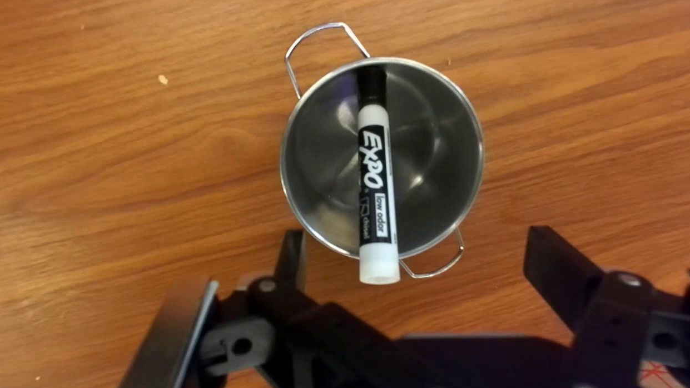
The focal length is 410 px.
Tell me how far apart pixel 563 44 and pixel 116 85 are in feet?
0.864

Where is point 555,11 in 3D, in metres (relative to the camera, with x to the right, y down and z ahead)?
(0.124, -0.107, 0.239)

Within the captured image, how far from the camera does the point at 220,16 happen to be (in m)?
0.228

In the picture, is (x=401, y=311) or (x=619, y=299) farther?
(x=401, y=311)

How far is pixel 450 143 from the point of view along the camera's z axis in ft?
0.733

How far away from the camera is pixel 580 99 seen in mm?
255

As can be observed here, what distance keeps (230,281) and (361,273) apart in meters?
0.126

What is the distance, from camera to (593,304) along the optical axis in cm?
10.1

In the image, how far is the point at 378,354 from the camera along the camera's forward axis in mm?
83

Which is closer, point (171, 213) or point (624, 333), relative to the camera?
point (624, 333)

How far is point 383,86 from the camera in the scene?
8.29 inches

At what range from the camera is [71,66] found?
9.07 inches

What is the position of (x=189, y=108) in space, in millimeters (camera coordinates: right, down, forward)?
(-91, -50, 241)

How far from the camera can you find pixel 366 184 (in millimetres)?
197

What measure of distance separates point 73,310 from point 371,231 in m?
0.222

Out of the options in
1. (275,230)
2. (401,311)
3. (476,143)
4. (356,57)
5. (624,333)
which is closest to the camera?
(624,333)

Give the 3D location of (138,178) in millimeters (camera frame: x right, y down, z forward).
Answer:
(-126, -10, 251)

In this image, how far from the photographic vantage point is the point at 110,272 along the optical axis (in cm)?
26.8

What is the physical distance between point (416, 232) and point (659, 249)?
0.663ft

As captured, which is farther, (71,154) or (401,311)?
(401,311)

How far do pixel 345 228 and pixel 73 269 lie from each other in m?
0.182

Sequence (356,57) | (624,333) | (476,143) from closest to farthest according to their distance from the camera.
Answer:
(624,333) → (476,143) → (356,57)

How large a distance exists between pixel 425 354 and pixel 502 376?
0.017m
